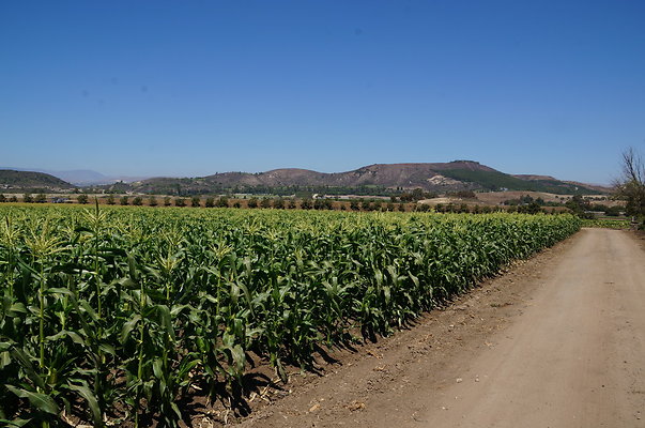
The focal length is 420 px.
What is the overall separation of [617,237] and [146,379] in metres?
53.2

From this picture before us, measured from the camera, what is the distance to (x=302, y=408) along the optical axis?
17.7ft

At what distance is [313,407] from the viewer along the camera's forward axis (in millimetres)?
5434

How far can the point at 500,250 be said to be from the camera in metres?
16.9

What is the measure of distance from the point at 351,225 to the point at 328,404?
227 inches

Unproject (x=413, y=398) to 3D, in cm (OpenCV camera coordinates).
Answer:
(124, 251, 578)

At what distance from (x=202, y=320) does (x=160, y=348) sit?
602 mm

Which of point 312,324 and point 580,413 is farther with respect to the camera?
point 312,324

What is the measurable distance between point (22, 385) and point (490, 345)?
24.0 ft

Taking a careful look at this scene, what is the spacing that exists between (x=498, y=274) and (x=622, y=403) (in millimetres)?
11309

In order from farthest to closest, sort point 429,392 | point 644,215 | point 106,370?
point 644,215 > point 429,392 > point 106,370

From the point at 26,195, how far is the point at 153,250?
85319mm

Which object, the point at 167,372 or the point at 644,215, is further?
the point at 644,215

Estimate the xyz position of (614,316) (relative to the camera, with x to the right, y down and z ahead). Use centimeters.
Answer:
(706, 247, 1026)

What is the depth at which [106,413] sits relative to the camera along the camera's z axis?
15.2ft

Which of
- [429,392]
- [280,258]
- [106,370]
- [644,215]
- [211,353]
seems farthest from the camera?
[644,215]

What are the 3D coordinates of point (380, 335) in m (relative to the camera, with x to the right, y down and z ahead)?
(1.15, 2.42, 8.45)

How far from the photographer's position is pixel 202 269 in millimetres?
5145

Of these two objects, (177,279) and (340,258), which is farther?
(340,258)

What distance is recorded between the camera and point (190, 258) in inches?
255

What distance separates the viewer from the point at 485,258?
1480 cm

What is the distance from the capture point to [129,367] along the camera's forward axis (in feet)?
15.2

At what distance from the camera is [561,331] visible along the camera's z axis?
29.3ft
